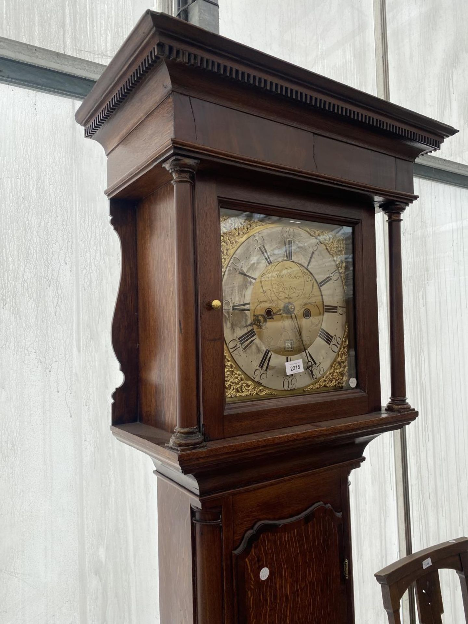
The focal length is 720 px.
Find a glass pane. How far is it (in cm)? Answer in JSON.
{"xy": [286, 305], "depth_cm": 126.6}
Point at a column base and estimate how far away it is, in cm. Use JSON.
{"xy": [185, 439], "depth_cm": 110.5}
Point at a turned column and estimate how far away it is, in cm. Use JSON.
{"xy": [186, 305], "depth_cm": 111.7}
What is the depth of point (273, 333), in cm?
124.6
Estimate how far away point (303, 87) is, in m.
1.191
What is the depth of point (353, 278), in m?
1.371
